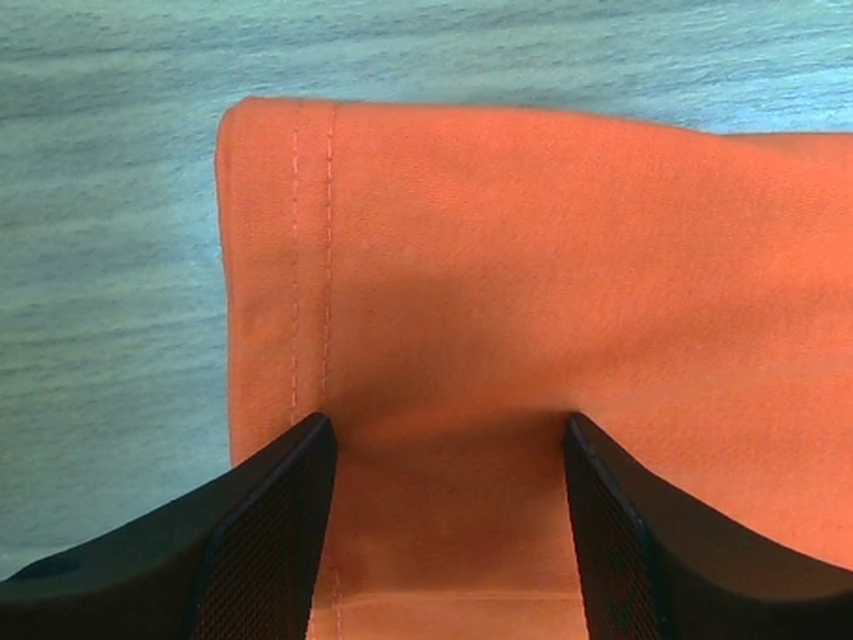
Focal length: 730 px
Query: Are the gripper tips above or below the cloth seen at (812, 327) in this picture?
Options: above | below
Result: below
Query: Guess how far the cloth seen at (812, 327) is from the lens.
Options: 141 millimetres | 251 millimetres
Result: 141 millimetres
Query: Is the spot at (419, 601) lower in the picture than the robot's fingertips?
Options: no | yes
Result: yes
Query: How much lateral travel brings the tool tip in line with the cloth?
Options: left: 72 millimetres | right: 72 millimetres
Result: right: 72 millimetres
